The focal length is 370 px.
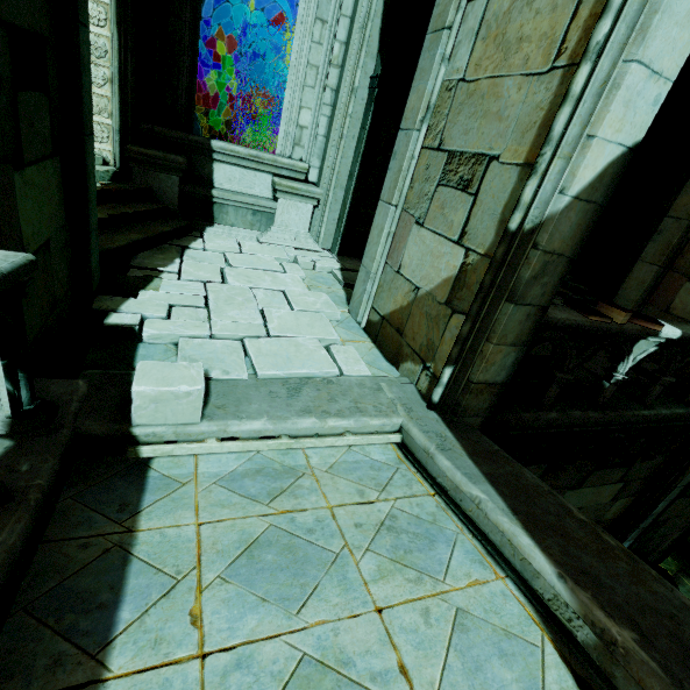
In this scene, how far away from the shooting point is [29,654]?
1579mm

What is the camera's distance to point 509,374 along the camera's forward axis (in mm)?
3689

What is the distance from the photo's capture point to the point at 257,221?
24.8 feet

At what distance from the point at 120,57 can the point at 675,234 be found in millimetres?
9857

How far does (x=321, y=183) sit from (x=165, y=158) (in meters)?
2.96

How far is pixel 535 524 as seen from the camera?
8.32 feet

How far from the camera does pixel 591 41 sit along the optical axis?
2.47 m

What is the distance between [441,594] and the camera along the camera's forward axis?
226cm

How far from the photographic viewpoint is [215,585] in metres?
2.03

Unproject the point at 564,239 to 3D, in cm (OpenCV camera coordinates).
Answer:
(176, -85, 301)

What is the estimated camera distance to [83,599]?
5.99ft

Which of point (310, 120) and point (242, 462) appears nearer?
point (242, 462)

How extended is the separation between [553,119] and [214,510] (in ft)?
12.2

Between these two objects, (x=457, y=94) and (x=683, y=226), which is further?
(x=683, y=226)

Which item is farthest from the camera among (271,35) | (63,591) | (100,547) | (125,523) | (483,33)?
(271,35)

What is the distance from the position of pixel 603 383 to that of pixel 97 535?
5.59 metres

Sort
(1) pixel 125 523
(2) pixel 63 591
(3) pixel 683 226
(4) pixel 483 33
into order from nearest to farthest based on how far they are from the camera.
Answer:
(2) pixel 63 591, (1) pixel 125 523, (4) pixel 483 33, (3) pixel 683 226

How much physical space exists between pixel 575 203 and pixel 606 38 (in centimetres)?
102

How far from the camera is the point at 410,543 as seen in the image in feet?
8.47

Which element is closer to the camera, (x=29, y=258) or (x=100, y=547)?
(x=29, y=258)

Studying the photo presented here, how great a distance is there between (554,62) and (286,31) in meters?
11.2

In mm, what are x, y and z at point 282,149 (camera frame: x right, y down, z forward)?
(-1285, -3989, 7471)

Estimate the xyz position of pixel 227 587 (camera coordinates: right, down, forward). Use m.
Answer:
(-0.64, 1.31, 2.04)
